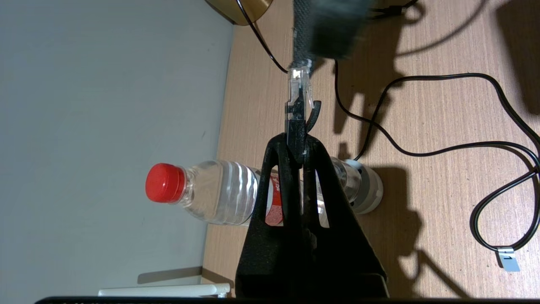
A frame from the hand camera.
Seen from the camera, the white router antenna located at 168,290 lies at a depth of 37.9 centimetres.
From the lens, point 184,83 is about 51.0 centimetres away.
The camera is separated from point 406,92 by 32.1 centimetres.
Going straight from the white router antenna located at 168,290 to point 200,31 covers 46.7 centimetres.
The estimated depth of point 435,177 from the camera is 28.3 centimetres.
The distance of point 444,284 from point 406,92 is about 20.6 centimetres.
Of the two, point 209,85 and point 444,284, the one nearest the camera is point 444,284.
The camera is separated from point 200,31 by 55.1 centimetres.
